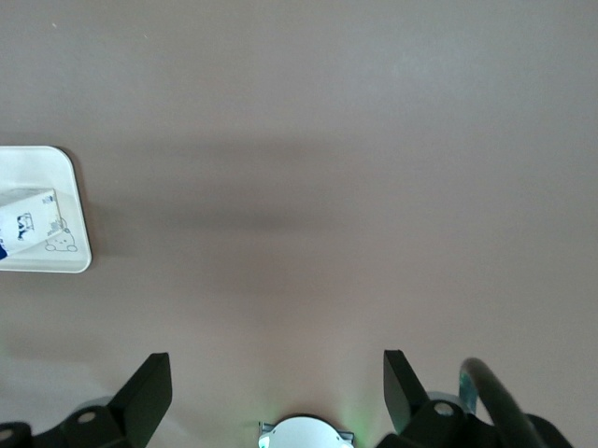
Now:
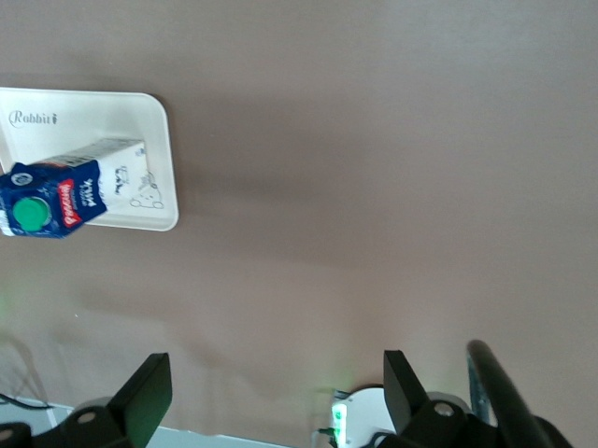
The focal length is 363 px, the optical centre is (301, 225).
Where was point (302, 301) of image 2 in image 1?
[216, 334]
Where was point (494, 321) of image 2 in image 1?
[396, 341]
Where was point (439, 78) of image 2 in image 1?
[307, 122]
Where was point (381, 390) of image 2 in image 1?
[304, 417]
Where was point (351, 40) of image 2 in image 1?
[227, 93]
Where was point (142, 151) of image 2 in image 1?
[51, 199]
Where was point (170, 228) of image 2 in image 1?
[83, 269]
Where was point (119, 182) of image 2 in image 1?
[22, 228]
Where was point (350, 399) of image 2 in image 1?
[274, 431]
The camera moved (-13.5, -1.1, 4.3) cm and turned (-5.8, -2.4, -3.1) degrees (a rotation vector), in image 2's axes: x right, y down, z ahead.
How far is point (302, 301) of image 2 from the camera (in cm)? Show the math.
Same point in image 1: (216, 334)
Lens distortion: small
With the camera's turn undone = (216, 334) rotated by (5.8, 2.4, 3.1) degrees = (229, 290)
Disparity in x = 229 - 302 = -73 px
Pixels from centre = 229 - 301 = -72 px
Depth = (focal length · move right - pixels from centre · move ahead) / disparity = (363 · (-13.5) - (-72) · 4.3) / (-73) = (-4900.5 - (-309.6)) / (-73) = -4590.9 / (-73) = 62.9 cm
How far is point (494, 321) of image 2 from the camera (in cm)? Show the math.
Same point in image 1: (396, 341)
Lens distortion: small
With the camera's turn undone = (396, 341) rotated by (5.8, 2.4, 3.1) degrees = (404, 308)
Disparity in x = 404 - 494 = -90 px
Pixels from centre = 404 - 301 = 103 px
Depth = (focal length · move right - pixels from centre · move ahead) / disparity = (363 · (-13.5) - 103 · 4.3) / (-90) = (-4900.5 - 442.9) / (-90) = -5343.4 / (-90) = 59.4 cm
